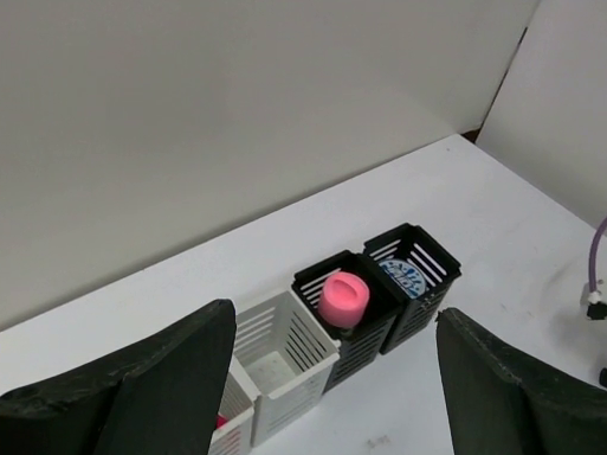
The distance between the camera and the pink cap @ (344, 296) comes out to 401 millimeters.
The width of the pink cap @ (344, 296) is 39 millimeters.
